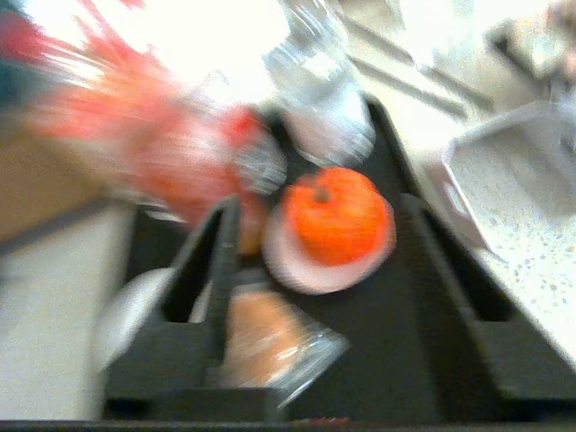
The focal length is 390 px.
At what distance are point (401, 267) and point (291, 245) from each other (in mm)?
90

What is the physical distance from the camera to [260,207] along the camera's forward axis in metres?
0.36

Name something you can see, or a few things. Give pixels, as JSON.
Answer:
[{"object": "small pale dish", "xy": [318, 269]}, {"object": "cluttered white counter", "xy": [563, 282]}]

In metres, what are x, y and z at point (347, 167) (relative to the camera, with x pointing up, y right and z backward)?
(0.045, 0.055, -0.361)

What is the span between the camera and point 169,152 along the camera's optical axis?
0.25 m

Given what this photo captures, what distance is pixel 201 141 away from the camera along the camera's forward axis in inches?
10.36

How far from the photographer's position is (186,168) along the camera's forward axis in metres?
0.26

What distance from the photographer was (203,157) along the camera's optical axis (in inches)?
10.54

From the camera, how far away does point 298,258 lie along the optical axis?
1.037ft

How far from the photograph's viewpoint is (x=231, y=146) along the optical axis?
29.0 cm

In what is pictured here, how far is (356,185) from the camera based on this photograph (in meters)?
0.29

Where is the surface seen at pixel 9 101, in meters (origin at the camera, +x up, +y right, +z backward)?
(0.108, -0.263, -0.362)

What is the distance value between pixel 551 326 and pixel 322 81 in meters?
0.23

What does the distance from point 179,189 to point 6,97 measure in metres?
0.23
